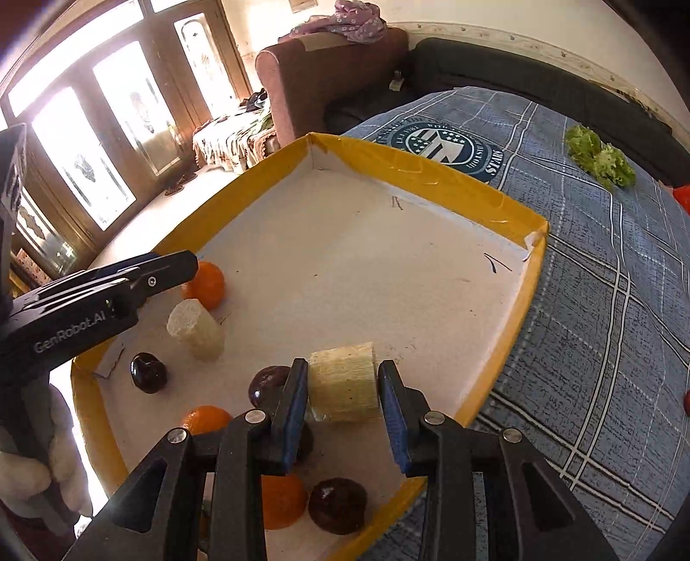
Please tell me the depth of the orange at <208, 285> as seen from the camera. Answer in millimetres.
About 165 mm.
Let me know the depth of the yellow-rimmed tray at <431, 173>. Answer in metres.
About 0.176 m.
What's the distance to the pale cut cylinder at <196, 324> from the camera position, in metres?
About 0.137 m.
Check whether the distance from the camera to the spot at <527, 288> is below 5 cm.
No.
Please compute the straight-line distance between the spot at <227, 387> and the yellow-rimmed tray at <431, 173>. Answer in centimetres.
About 20.6 cm.
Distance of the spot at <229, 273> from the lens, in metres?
About 0.193 m.
